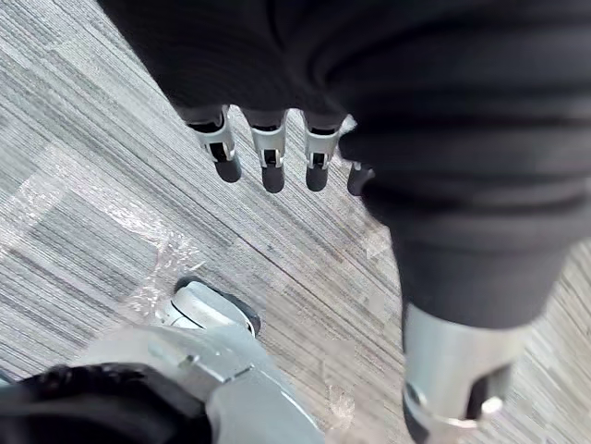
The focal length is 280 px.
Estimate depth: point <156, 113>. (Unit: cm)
54.6 centimetres
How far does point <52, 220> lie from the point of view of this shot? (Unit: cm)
47.0 centimetres
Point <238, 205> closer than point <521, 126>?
no
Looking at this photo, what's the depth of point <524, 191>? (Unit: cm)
4.4 centimetres
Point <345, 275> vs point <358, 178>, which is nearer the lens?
point <358, 178>
